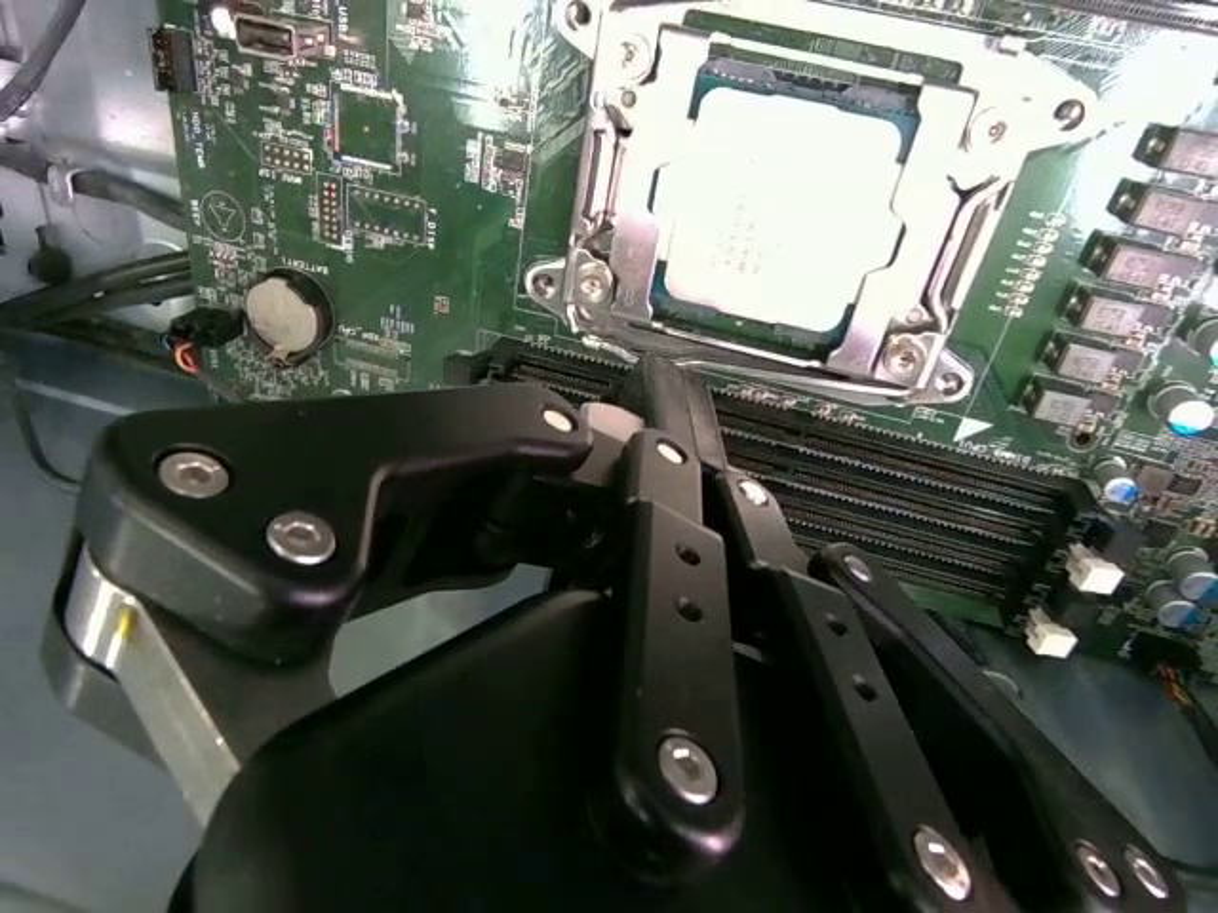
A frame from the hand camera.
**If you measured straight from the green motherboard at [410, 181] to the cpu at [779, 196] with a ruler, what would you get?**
0.083m

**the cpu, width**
0.048m

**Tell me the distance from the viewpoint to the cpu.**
0.149m

